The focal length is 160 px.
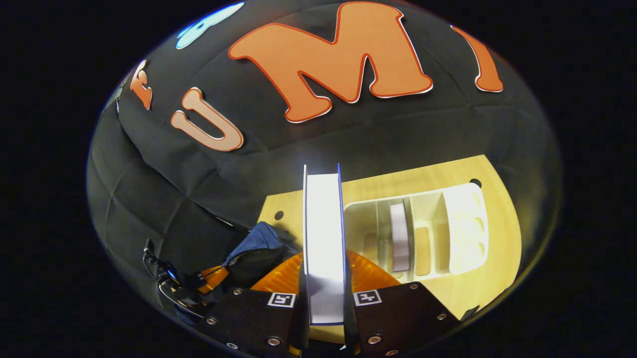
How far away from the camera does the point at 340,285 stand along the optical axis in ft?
0.323

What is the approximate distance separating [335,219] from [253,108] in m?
0.373

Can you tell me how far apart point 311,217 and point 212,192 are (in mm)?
789

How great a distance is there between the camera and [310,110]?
13.68 inches

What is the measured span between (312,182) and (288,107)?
290 mm

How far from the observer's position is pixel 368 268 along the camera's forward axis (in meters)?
0.101

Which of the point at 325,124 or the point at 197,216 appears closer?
the point at 325,124

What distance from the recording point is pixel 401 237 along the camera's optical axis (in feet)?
0.816

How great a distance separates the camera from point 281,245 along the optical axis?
1.625ft

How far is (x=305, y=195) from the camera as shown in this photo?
0.448 ft

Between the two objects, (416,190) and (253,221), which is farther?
(253,221)

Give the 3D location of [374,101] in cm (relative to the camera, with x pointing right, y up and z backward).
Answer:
(12.4, 20.9, -30.6)

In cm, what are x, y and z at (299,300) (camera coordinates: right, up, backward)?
(-1.1, -7.2, -6.5)

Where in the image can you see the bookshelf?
(463,224)

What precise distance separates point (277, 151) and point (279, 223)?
0.395 metres

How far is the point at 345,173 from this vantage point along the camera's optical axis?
0.634 m

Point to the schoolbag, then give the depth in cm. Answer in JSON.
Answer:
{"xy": [259, 244], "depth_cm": 54.9}

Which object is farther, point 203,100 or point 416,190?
point 416,190

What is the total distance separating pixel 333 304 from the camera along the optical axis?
9.0 cm
